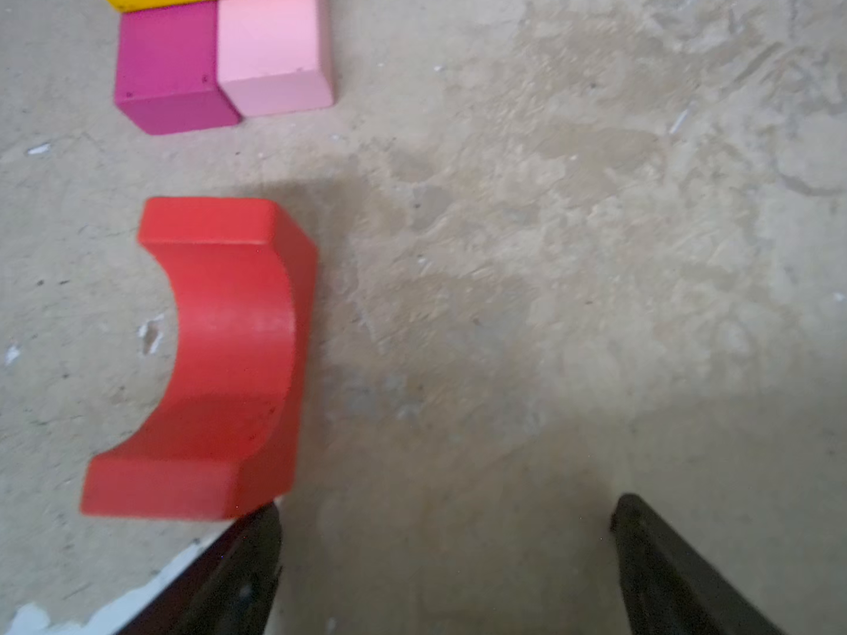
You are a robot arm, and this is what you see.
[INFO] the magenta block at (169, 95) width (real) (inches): 1.1
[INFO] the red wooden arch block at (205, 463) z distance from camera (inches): 2.9
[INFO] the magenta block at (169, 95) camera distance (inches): 4.3
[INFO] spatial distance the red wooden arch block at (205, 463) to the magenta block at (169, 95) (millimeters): 94
